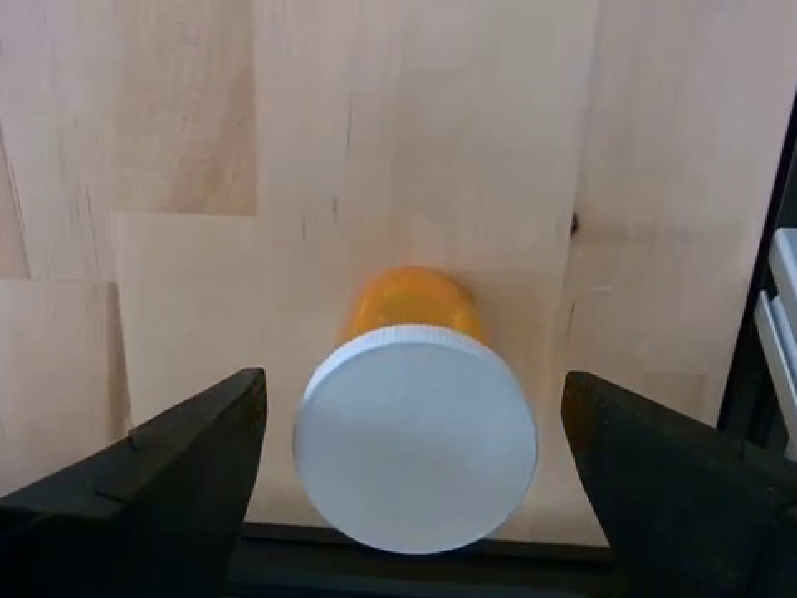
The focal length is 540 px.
Input: Straight-line distance, gripper fingertips to the white cap at (415, 429)? Answer in centimeters. Use a full sentence.
Output: The separation between the fingertips and the white cap at (415, 429) measures 2.0 centimeters.
